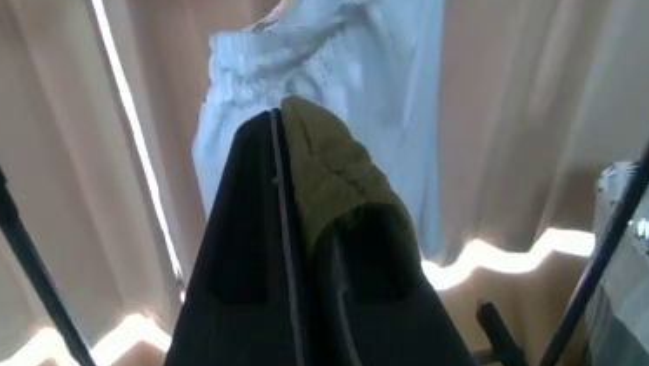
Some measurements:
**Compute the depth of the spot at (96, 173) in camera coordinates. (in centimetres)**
Around 86.3 cm.

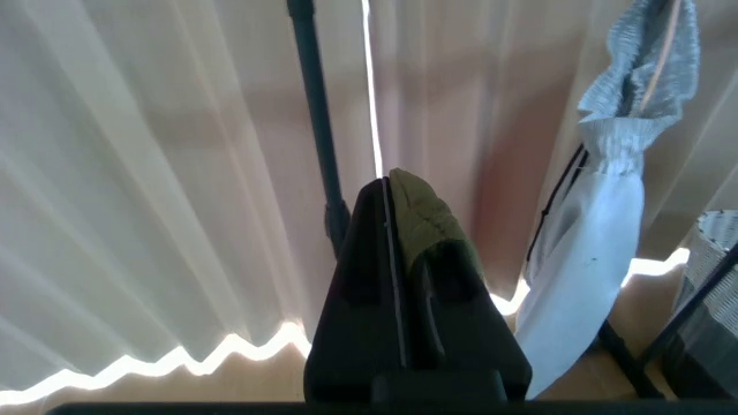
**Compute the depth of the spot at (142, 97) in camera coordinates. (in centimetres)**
Around 56.1 cm.

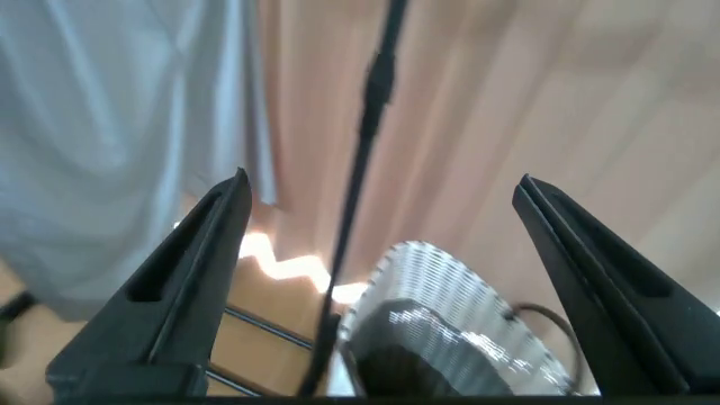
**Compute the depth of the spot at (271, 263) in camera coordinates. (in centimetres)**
Around 103.7 cm.

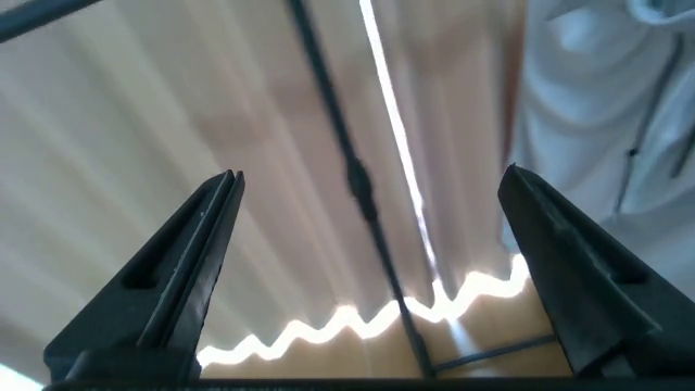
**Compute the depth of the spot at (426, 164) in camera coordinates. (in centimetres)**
Around 74.4 cm.

